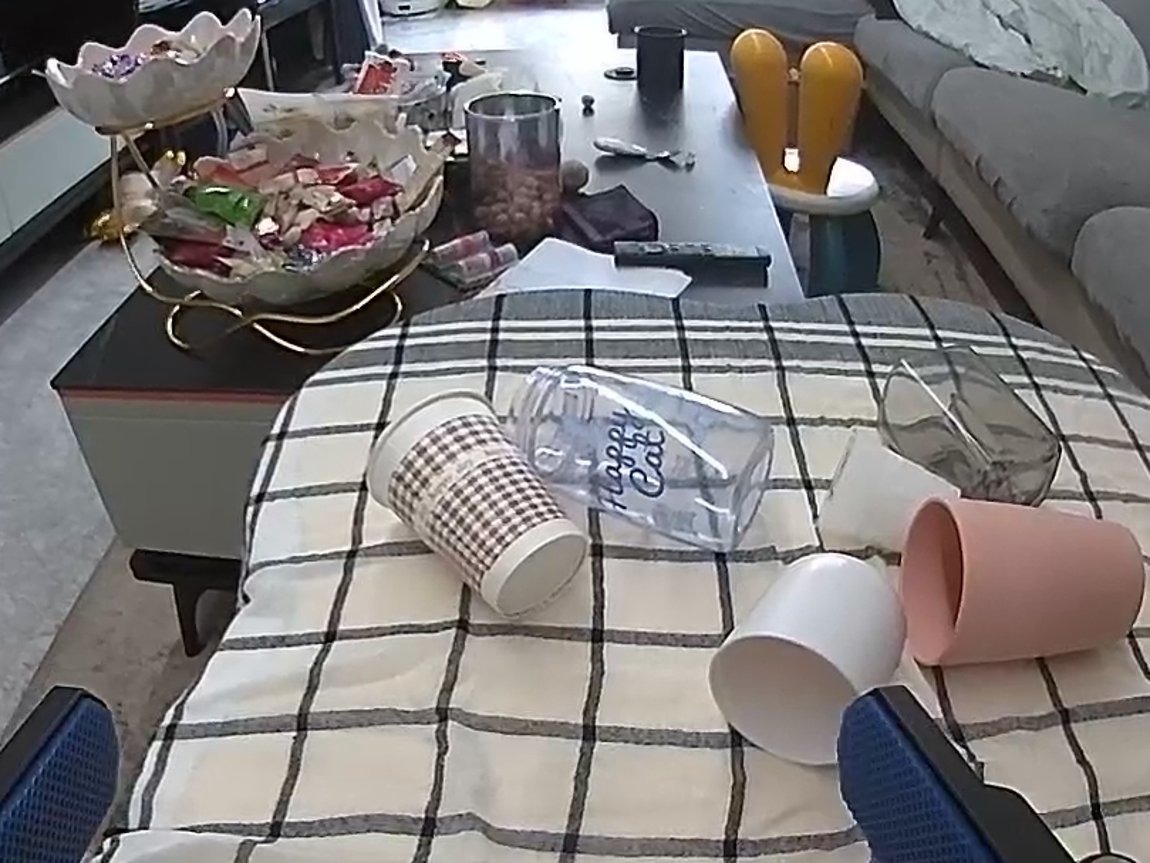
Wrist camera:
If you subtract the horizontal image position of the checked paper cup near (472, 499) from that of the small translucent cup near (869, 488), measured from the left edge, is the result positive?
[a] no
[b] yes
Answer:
[b] yes
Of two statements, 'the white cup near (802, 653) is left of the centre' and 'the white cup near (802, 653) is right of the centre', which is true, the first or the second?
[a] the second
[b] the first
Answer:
[a] the second
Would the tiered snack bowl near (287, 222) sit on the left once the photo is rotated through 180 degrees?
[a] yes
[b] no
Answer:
[b] no
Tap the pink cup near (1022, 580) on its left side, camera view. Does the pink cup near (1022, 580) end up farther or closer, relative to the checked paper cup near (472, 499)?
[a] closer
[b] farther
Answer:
[b] farther
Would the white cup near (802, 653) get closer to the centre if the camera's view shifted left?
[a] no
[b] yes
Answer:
[a] no
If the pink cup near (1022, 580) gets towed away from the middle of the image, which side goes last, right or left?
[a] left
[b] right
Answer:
[a] left
